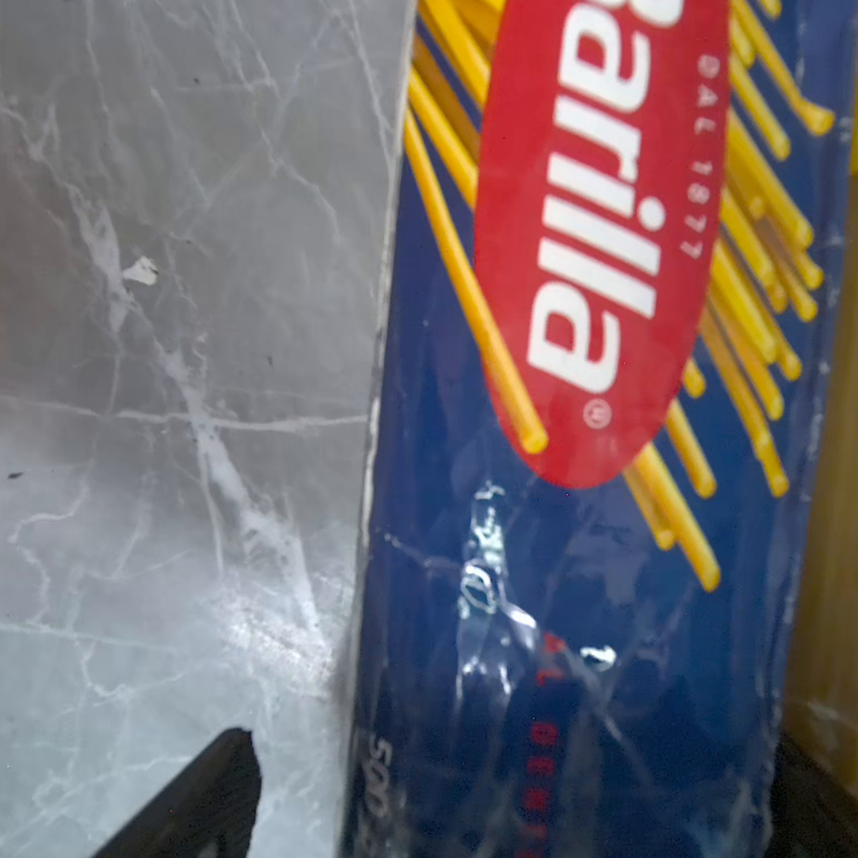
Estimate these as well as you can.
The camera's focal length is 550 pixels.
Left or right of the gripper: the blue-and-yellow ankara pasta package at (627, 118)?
right
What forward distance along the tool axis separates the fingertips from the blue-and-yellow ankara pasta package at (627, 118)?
approx. 2.2cm
